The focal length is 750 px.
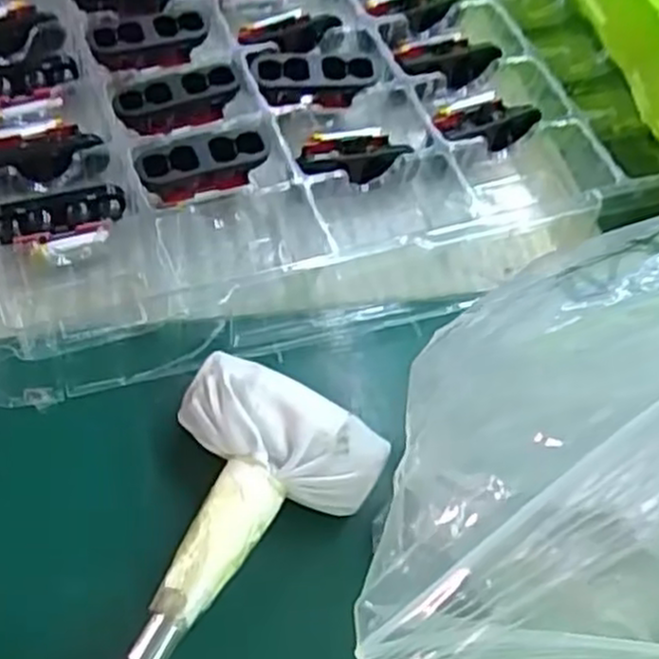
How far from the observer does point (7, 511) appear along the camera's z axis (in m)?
0.29

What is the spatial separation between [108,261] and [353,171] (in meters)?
0.12

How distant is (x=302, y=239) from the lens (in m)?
0.37

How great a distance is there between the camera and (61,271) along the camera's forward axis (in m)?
0.32

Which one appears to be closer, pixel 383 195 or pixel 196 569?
pixel 196 569

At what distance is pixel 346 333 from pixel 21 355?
141 millimetres

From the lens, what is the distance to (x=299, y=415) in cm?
27.6

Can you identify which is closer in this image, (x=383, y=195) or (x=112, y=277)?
(x=112, y=277)

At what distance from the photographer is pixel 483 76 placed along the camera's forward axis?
41.4 cm

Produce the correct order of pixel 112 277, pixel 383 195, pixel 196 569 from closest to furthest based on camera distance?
1. pixel 196 569
2. pixel 112 277
3. pixel 383 195

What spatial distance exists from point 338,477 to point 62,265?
0.15 m

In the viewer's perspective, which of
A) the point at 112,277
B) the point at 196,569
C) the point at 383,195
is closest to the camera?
the point at 196,569

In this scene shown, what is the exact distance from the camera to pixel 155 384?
1.017ft

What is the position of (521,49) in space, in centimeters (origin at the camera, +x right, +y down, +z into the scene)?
(8.9, -13.5, 41.7)

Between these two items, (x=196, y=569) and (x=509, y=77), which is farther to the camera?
(x=509, y=77)

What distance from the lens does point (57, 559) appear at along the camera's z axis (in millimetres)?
291

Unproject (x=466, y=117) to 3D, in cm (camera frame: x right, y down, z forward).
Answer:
(6.2, -10.0, 40.2)

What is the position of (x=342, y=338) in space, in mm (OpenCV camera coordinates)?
(3, 6, 337)

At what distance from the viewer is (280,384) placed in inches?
11.23

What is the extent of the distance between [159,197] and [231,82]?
7.0 cm

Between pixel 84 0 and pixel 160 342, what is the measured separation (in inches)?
7.77

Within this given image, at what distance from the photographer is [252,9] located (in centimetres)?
43.4
